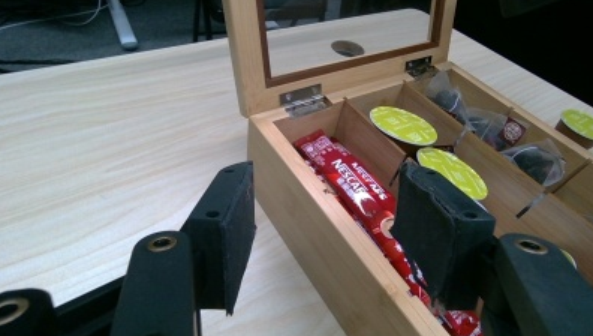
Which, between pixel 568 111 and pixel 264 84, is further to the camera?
pixel 568 111

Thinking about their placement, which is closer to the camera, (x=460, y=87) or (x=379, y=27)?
(x=379, y=27)

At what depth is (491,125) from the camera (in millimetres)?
277

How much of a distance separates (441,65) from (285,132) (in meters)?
0.188

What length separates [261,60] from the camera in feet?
0.721

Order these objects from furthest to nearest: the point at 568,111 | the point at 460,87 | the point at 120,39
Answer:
the point at 120,39
the point at 568,111
the point at 460,87

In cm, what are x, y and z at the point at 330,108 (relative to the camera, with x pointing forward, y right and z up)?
(25.4, 2.6, 4.6)

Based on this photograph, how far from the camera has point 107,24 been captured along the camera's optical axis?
1651 mm

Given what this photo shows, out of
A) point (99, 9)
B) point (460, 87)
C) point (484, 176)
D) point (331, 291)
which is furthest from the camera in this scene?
point (99, 9)

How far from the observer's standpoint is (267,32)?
22.4 centimetres

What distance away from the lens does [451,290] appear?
0.254 ft

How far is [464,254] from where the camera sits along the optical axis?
74mm

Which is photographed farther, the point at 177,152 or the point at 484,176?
the point at 177,152

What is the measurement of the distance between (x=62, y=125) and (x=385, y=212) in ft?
0.967

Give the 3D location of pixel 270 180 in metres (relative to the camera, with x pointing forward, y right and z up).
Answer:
(0.234, -0.019, -0.009)

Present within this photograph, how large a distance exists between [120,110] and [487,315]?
1.128ft

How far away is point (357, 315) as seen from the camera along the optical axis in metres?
0.188

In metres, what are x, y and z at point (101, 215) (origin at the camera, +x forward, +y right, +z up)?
(0.243, -0.147, -0.035)

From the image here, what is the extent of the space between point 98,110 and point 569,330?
1.208 ft

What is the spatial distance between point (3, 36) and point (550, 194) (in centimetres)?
201.9

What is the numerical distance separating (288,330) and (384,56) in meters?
0.231

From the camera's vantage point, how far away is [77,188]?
25.6 cm

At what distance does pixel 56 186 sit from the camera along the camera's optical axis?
10.03 inches
